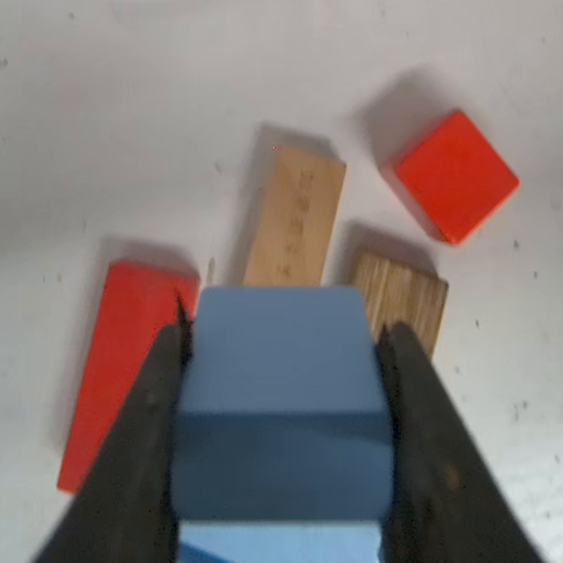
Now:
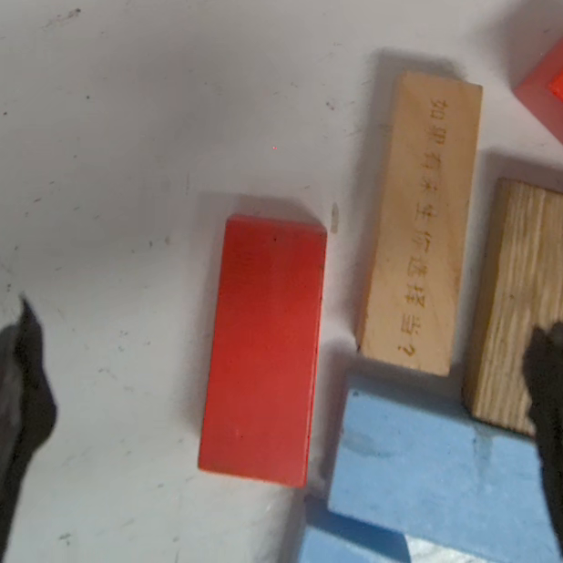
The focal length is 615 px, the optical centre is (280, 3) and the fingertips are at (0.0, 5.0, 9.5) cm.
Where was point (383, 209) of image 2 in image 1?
[249, 266]
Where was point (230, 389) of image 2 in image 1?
[95, 417]
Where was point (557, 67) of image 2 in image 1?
[404, 154]
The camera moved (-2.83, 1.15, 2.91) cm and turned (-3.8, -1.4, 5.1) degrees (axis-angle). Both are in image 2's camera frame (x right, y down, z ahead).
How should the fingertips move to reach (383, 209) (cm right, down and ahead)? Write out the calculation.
In image 1: (249, 266)
Lens distortion: small
Without the rotation = (249, 266) rotated by (3.8, 1.4, -5.1) degrees = (286, 220)
Disparity in x = 286 - 383 = -97 px
Pixels from centre = 286 - 280 = 6 px
Depth = (focal length × move right - pixels from centre × move ahead) / disparity = (615 × (-2.83) - 6 × 2.91) / (-97) = (-1740.45 - 17.46) / (-97) = -1757.91 / (-97) = 18.1 cm
Right of the camera ≈ 3.1 cm
Down from the camera ≈ 5.7 cm
Offset = (right, down, depth) - fingertips = (3.1, 5.7, 18.1) - (0.0, 5.0, 9.5) = (3.1, 0.7, 8.6) cm
Would closing now pinch that exact spot? no
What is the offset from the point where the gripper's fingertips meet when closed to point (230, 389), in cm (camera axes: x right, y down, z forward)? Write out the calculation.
In image 1: (95, 417)
Lens distortion: small
Without the rotation = (95, 417) rotated by (3.8, 1.4, -5.1) degrees = (152, 371)
Disparity in x = 152 - 230 = -78 px
Pixels from centre = 152 - 280 = -128 px
Depth = (focal length × move right - pixels from centre × move ahead) / disparity = (615 × (-2.83) - (-128) × 2.91) / (-78) = (-1740.45 - (-372.48)) / (-78) = -1367.97 / (-78) = 17.5 cm
Right of the camera ≈ -1.4 cm
Down from the camera ≈ 10.2 cm
Offset = (right, down, depth) - fingertips = (-1.4, 10.2, 17.5) - (0.0, 5.0, 9.5) = (-1.4, 5.2, 8.0) cm
Would closing now pinch that exact spot? no
